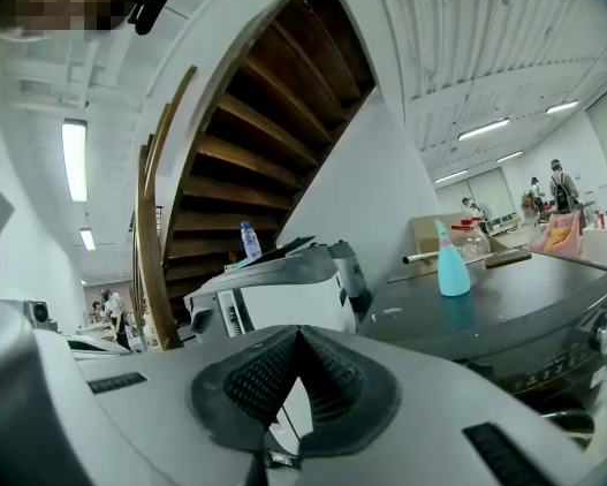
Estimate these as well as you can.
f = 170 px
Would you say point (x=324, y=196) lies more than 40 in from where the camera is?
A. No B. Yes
B. Yes
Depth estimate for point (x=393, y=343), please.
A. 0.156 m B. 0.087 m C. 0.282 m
C. 0.282 m
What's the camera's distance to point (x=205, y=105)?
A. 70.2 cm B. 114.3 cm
A. 70.2 cm
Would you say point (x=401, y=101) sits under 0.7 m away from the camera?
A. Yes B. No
B. No
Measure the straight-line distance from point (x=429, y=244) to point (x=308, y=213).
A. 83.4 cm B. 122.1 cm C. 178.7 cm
B. 122.1 cm
